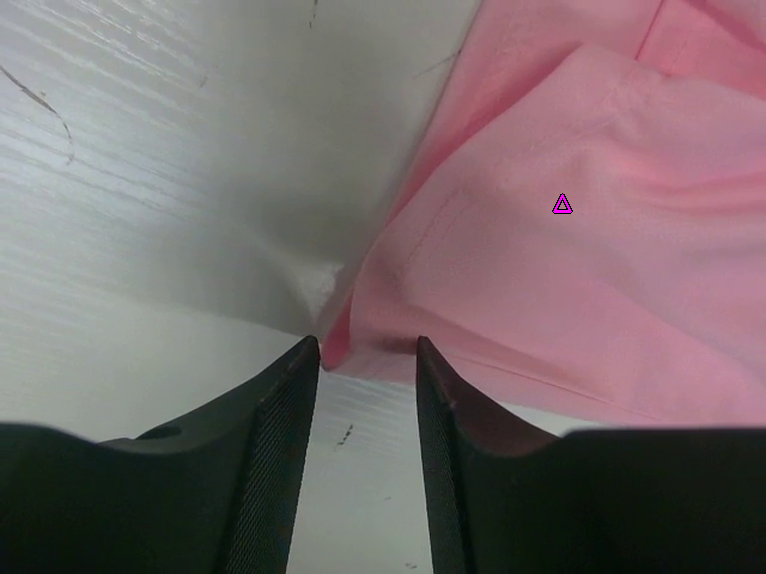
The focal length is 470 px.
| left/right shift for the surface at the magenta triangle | Right by 5.9 centimeters |
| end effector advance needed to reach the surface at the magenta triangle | 2.7 centimeters |
